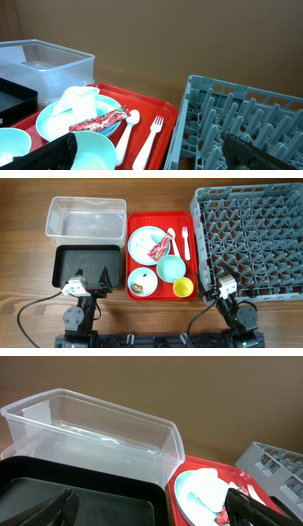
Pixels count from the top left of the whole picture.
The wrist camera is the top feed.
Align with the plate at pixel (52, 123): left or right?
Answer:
Left
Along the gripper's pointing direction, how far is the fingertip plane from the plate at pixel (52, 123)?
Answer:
20.2 cm
